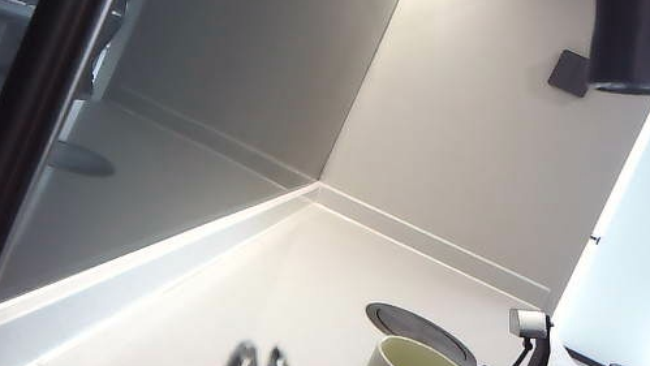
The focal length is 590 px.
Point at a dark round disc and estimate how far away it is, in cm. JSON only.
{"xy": [396, 322], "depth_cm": 84.0}
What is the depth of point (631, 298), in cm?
358.8
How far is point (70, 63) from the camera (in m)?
0.214
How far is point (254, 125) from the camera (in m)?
0.798
